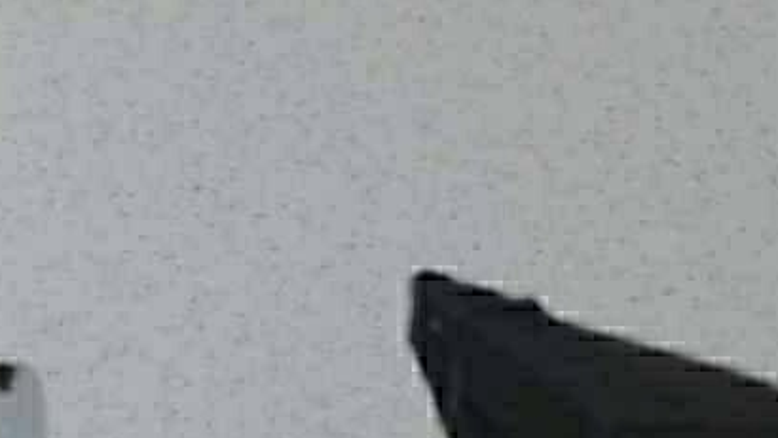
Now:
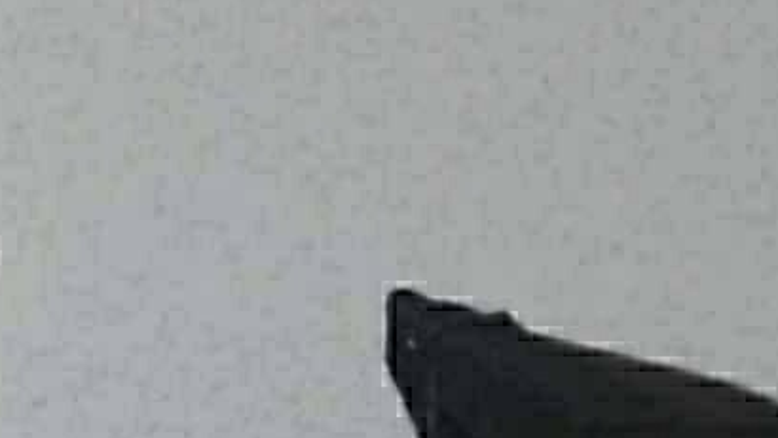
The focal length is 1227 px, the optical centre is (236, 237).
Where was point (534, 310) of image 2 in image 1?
hidden
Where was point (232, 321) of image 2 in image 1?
[262, 312]
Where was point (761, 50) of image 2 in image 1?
out of view
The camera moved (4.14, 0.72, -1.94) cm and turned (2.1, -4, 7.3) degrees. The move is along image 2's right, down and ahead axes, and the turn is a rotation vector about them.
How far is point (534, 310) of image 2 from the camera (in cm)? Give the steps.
Match in image 1: hidden, so can't triangulate
Depth by eye ≈ 40.3 cm
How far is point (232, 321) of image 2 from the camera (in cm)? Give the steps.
Match in image 1: (262, 312)
Lens distortion: small
Without the rotation = (262, 312) rotated by (-2.1, 4, -7.3) degrees = (360, 348)
Shift in x = 360 - 232 = 128 px
Pixels from centre = 360 - 236 = 124 px
Depth = (focal length * move right - pixels from centre * move ahead) / shift = (1227 * 4.14 - 124 * (-1.94)) / 128 = (5079.78 - (-240.56)) / 128 = 5320.34 / 128 = 41.6 cm
